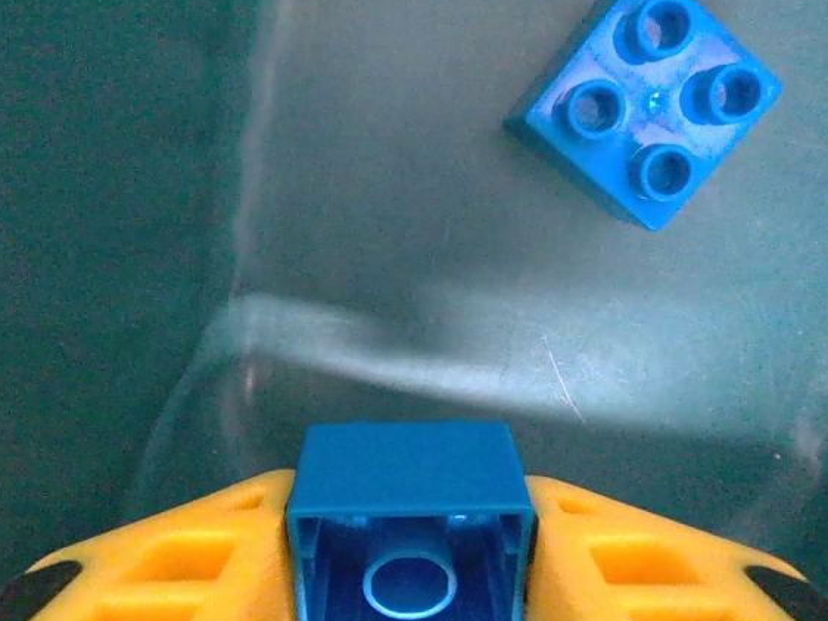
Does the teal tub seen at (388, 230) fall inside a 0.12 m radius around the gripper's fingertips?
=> Yes
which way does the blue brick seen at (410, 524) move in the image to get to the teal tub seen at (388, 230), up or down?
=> Up
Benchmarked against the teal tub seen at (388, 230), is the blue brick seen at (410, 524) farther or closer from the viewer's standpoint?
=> Closer
